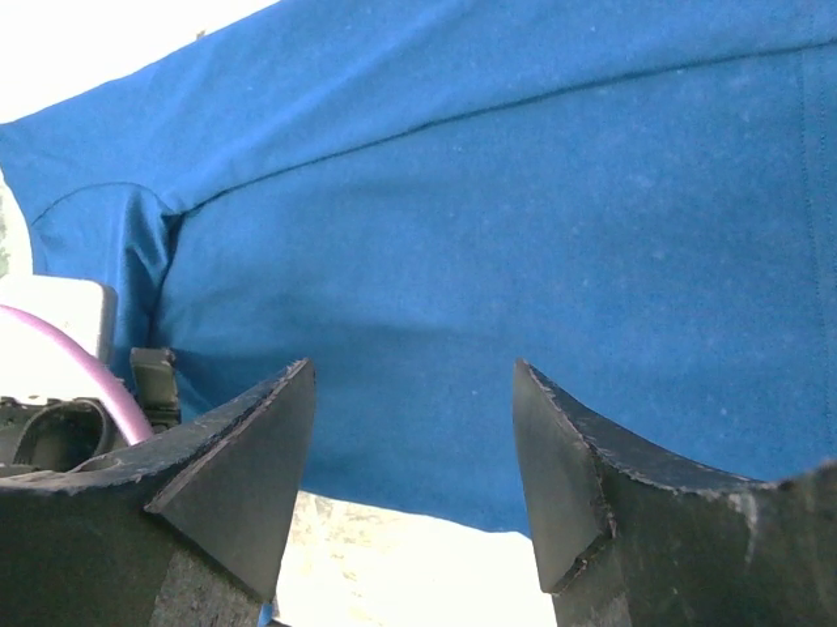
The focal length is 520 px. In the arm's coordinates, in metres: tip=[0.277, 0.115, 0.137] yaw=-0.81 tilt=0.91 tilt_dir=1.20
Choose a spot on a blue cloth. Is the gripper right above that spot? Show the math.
Blue cloth: pixel (413, 196)
Where the gripper would land: (541, 330)
Offset right in the picture ≈ -0.073 m
Offset up in the picture ≈ 0.071 m
Picture right, in the arm's axes = (cos(yaw), sin(yaw)) = (cos(-0.81), sin(-0.81)) = (0.689, -0.724)
Picture up, in the arm's axes = (-sin(yaw), cos(yaw)) = (0.724, 0.689)
Move = offset right × picture right + offset up × picture up = -0.073 × (0.689, -0.724) + 0.071 × (0.724, 0.689) = (0.001, 0.102) m
Goal = tip + move = (0.277, 0.115) + (0.001, 0.102) = (0.278, 0.217) m
Distance to move = √(0.001² + 0.102²) = 0.102 m
Lined up (within 0.02 m)? 0.102 ≥ 0.02, so no
